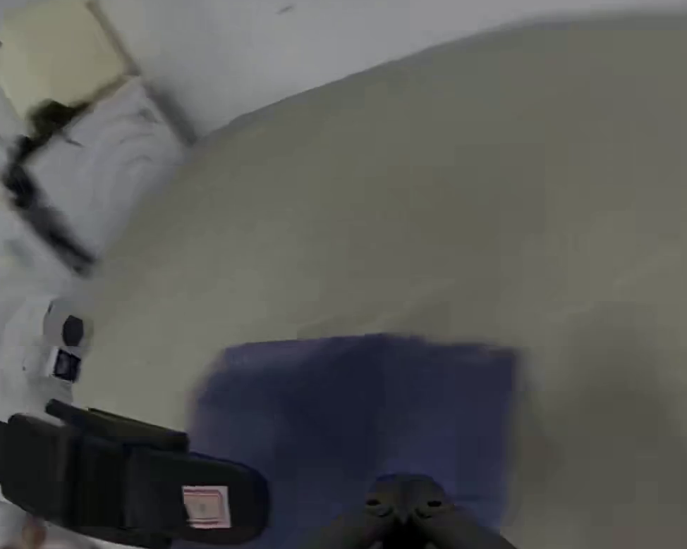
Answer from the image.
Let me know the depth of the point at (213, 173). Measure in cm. 89.4 cm
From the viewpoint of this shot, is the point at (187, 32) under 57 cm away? No
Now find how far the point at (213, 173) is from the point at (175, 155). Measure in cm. 60.5 cm
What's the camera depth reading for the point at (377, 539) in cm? 7.4 cm
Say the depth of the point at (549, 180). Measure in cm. 31.6 cm
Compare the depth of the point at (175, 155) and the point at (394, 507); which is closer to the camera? The point at (394, 507)
